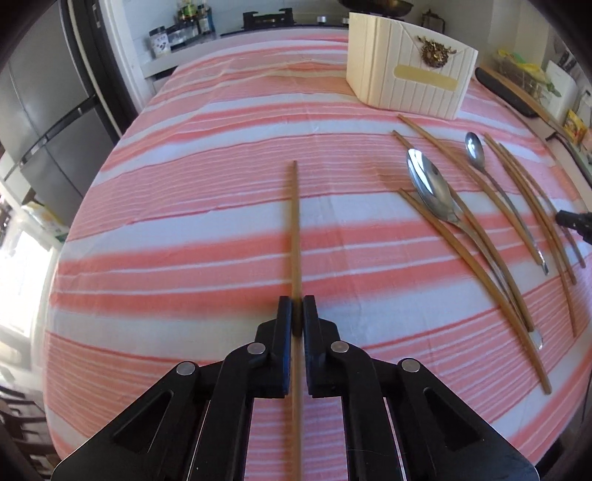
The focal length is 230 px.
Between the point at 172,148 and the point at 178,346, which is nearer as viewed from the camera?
the point at 178,346

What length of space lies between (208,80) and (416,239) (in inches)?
17.34

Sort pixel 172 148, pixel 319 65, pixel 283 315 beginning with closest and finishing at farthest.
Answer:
1. pixel 283 315
2. pixel 172 148
3. pixel 319 65

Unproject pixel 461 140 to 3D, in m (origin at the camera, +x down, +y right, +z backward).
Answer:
(-0.131, 0.211, -0.208)

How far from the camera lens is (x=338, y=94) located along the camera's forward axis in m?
0.257

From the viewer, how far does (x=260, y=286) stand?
0.133 m

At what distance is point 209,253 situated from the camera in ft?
0.478

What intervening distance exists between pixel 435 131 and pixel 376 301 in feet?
0.758

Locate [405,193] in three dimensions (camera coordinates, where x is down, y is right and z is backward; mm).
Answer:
(-41, 88, -162)

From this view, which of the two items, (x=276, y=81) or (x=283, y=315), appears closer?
(x=283, y=315)

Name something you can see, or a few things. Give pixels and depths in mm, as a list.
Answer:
- lone chopstick [295,229]: 151 mm

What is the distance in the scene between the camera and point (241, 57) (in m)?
0.399

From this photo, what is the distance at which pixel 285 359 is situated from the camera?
7.2 centimetres

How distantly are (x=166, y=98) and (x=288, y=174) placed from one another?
1.157 ft

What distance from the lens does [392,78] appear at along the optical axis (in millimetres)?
199

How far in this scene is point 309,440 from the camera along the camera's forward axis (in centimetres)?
8.6

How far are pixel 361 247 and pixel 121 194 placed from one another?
0.766 feet

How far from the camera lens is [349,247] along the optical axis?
143 millimetres
